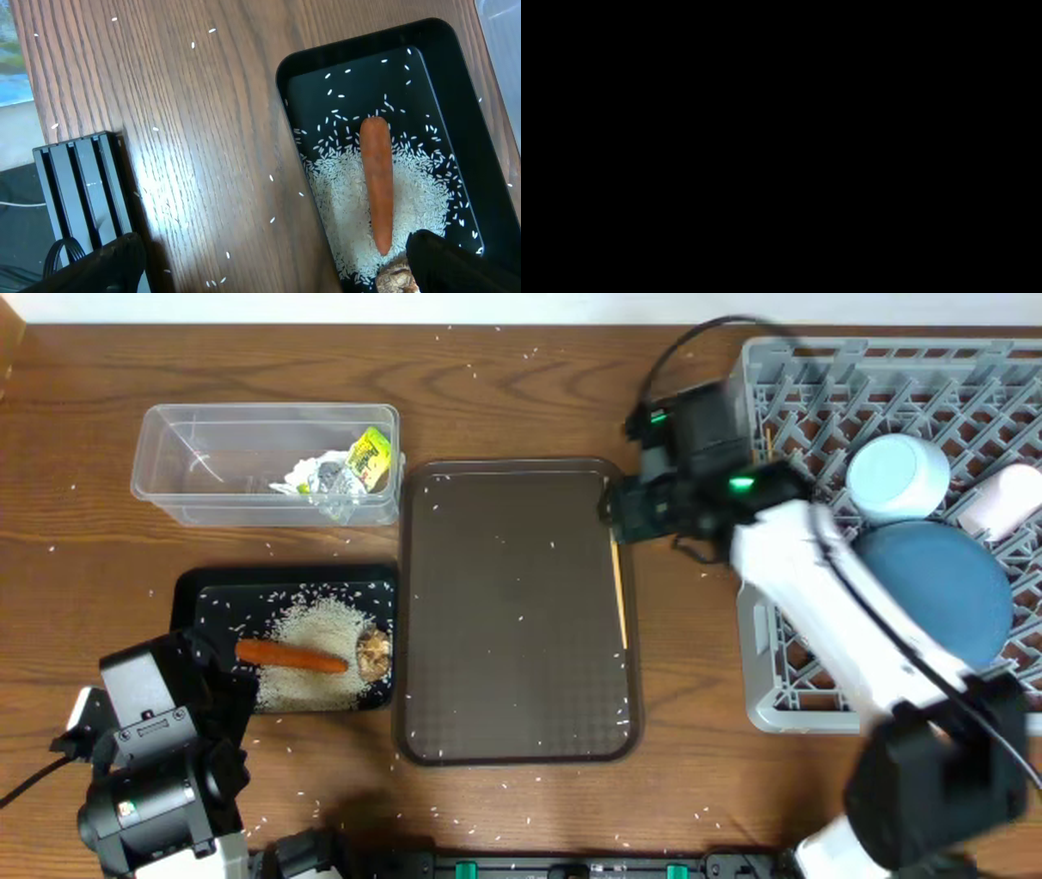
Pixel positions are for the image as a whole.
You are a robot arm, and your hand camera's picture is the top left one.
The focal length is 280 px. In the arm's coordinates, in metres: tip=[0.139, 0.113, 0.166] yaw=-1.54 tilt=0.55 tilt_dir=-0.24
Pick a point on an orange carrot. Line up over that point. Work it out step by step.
Orange carrot: pixel (377, 194)
Going straight down, the gripper lands at: (245, 194)
Offset right in the picture: about 0.125 m
Offset up in the picture: about 0.001 m
Picture right, in the arm's axes = (cos(yaw), sin(yaw)) = (cos(-1.54), sin(-1.54)) = (0.031, -1.000)
Picture up, in the arm's axes = (-sin(yaw), cos(yaw)) = (1.000, 0.031)
Move = offset right * picture right + offset up * picture up = 0.125 * (0.031, -1.000) + 0.001 * (1.000, 0.031) = (0.005, -0.125) m
Goal = tip + move = (0.139, 0.113) + (0.005, -0.125) = (0.144, -0.012) m
Distance to move = sqrt(0.005^2 + (-0.125)^2) = 0.125 m
Already lined up (within 0.02 m)? 0.125 >= 0.02, so no
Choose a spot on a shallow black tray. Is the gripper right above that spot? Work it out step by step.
Shallow black tray: pixel (451, 70)
Going straight down, the gripper lands at: (245, 194)
Offset right in the picture: about 0.201 m
Offset up in the picture: about 0.125 m
Picture right, in the arm's axes = (cos(yaw), sin(yaw)) = (cos(-1.54), sin(-1.54)) = (0.031, -1.000)
Picture up, in the arm's axes = (-sin(yaw), cos(yaw)) = (1.000, 0.031)
Move = offset right * picture right + offset up * picture up = 0.201 * (0.031, -1.000) + 0.125 * (1.000, 0.031) = (0.131, -0.197) m
Goal = tip + move = (0.139, 0.113) + (0.131, -0.197) = (0.270, -0.084) m
Distance to move = sqrt(0.131^2 + (-0.197)^2) = 0.237 m
Lined up (within 0.02 m)? 0.237 >= 0.02, so no
